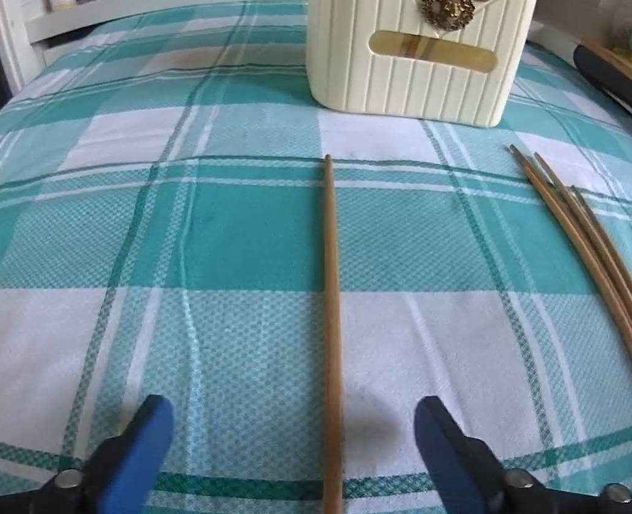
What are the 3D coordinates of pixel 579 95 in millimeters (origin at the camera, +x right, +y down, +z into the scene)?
(393, -252, 430)

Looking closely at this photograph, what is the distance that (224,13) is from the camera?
50.5 centimetres

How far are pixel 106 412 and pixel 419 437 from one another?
0.107m

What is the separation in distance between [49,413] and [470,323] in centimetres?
17.3

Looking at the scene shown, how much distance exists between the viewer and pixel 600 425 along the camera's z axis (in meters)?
0.119

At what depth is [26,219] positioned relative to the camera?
0.176m

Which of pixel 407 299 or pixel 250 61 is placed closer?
pixel 407 299

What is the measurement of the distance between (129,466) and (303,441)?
0.060m

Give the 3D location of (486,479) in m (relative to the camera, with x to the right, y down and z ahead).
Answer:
(0.039, 0.047, 0.067)

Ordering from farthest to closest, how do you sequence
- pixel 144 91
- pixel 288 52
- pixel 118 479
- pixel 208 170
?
1. pixel 288 52
2. pixel 144 91
3. pixel 208 170
4. pixel 118 479

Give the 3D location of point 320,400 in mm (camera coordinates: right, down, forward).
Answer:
(2, 49, 124)

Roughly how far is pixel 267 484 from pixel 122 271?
11.0cm

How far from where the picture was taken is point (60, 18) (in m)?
0.492

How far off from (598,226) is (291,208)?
0.206 m

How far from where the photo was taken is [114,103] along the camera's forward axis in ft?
0.905

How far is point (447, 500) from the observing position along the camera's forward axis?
7.7 centimetres

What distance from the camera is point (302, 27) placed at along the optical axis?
0.448m

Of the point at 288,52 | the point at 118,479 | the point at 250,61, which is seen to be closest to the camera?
the point at 118,479

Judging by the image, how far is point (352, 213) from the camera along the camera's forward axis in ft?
0.630

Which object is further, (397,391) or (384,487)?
(397,391)

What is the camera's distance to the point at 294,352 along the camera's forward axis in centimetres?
13.6

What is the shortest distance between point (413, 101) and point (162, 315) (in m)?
0.228

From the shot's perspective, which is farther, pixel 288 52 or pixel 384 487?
pixel 288 52
